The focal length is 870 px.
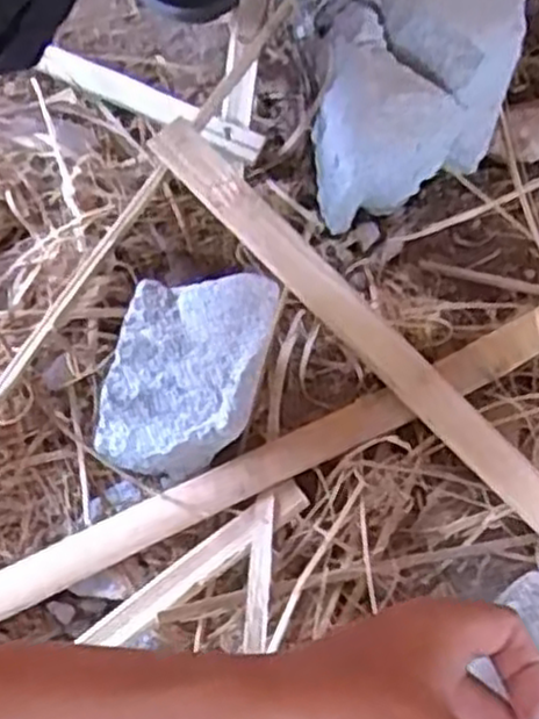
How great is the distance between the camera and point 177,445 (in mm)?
441

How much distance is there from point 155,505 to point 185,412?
53mm

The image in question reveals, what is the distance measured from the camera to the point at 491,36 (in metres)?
0.513

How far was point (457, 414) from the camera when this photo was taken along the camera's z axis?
470mm

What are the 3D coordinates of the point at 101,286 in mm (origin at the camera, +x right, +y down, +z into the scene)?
(-95, -41, 497)

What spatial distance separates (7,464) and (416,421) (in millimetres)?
221

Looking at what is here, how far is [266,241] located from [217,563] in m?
0.179

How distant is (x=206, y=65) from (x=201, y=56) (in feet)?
0.084

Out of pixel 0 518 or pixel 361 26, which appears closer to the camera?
pixel 0 518

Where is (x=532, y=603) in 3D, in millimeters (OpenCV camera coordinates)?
(120, 112, 388)

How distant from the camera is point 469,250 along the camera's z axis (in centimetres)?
55.6

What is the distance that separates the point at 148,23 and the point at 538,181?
283mm

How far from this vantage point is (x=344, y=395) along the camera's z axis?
49.9 cm

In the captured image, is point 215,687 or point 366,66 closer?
point 215,687

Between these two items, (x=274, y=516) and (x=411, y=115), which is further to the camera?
(x=411, y=115)

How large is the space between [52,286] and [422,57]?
255 millimetres

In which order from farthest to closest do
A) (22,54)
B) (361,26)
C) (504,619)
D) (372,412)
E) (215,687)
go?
(361,26) > (372,412) > (22,54) > (504,619) > (215,687)

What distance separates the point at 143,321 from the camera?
0.444 m

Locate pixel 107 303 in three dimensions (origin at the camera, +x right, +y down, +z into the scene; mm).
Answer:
(-92, -31, 495)

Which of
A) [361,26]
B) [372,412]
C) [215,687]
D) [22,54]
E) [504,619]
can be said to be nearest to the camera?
[215,687]

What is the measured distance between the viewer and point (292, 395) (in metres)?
0.496

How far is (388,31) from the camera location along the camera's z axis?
0.536 metres

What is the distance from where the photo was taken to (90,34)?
591 mm
